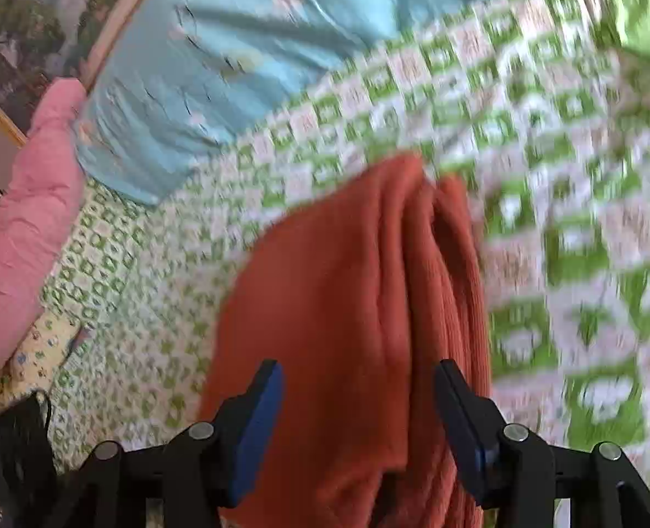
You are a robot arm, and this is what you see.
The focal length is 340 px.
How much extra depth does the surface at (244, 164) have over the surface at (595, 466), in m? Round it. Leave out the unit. 0.45
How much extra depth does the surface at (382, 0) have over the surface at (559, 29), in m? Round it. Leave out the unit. 0.09
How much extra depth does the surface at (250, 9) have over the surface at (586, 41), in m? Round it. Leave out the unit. 0.14
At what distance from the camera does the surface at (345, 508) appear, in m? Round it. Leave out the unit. 0.11
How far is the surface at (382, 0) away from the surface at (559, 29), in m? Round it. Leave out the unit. 0.20
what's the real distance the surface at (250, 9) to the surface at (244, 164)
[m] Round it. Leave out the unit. 0.24
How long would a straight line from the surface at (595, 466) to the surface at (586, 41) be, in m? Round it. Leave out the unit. 0.38
